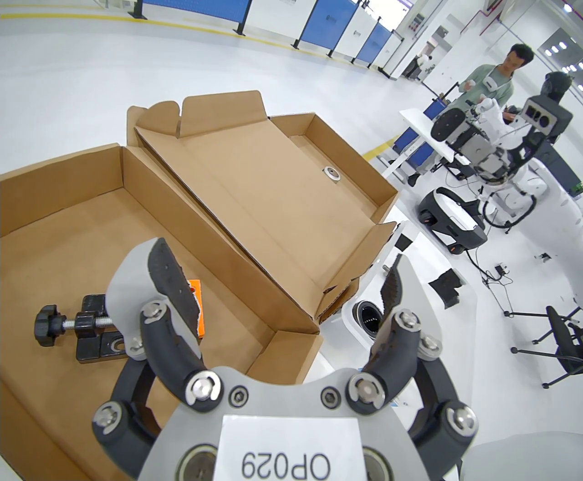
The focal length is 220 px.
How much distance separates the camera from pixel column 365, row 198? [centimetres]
Maybe 59.9 centimetres.

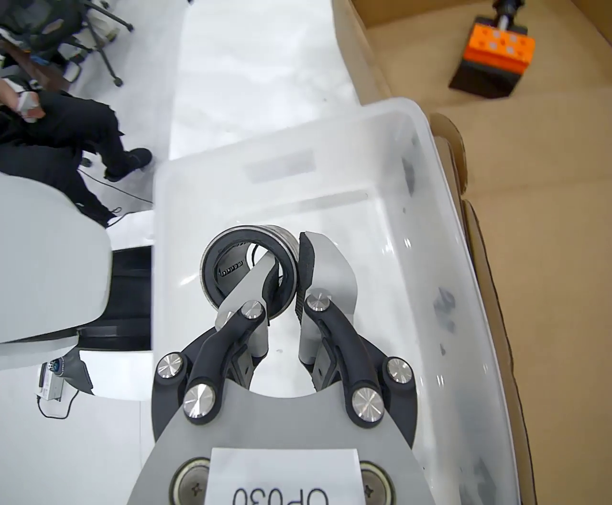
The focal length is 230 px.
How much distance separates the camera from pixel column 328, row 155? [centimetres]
Maybe 17.7 centimetres.

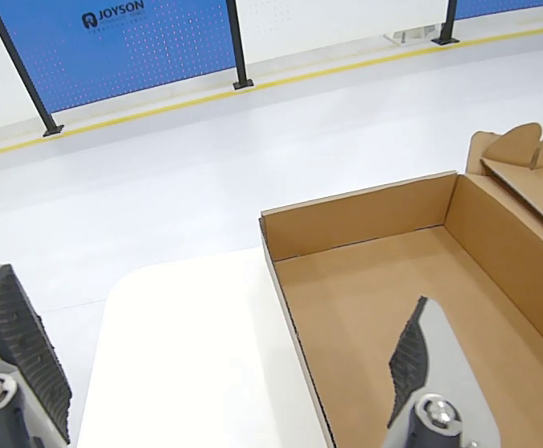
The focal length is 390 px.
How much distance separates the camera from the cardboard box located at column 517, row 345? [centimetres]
Maybe 33.9 centimetres.

